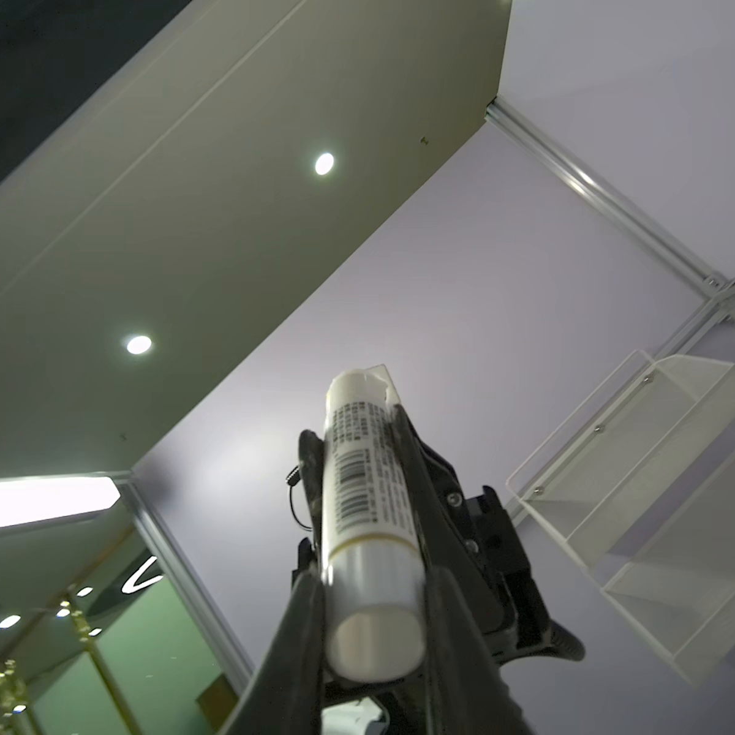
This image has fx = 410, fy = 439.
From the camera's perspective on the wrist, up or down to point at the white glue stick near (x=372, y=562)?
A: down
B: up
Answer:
B
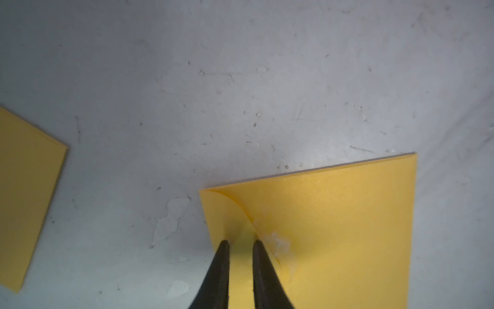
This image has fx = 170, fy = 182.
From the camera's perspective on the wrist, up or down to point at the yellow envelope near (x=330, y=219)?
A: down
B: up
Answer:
B
